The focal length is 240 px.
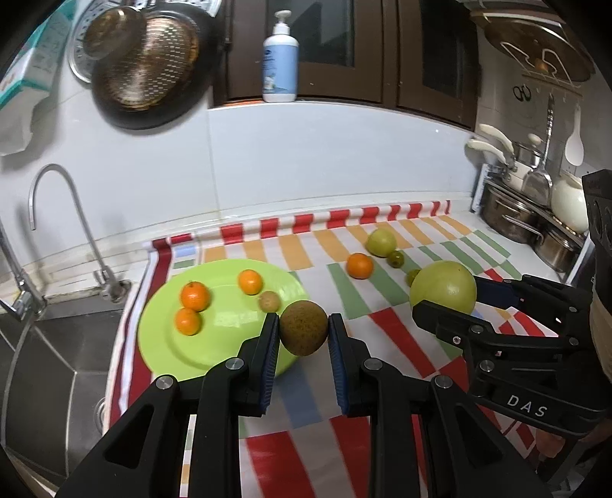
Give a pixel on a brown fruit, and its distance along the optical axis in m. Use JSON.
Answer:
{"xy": [304, 333], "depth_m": 0.105}

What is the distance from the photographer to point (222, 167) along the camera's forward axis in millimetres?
366

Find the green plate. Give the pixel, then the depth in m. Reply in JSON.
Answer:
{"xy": [168, 337], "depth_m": 0.239}

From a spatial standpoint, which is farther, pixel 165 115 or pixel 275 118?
pixel 275 118

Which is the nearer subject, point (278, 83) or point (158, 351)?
point (158, 351)

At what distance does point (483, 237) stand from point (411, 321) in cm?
36.4

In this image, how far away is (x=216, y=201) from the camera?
397mm

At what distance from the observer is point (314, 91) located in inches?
15.18

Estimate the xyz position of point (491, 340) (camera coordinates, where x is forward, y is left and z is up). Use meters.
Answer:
(0.081, -0.090, -0.038)

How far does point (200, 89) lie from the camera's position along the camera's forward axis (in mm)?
261

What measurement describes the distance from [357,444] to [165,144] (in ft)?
1.561

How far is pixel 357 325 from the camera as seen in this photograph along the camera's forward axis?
278mm

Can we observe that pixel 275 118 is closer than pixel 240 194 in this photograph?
Yes

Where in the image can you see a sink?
[50,368]

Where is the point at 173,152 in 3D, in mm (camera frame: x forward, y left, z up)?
(319, 217, 180)

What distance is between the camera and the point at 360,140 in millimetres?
408

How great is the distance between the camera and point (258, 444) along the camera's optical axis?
16.1 centimetres

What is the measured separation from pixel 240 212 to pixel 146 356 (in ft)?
0.992

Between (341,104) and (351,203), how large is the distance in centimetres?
20.6

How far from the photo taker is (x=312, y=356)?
244 millimetres
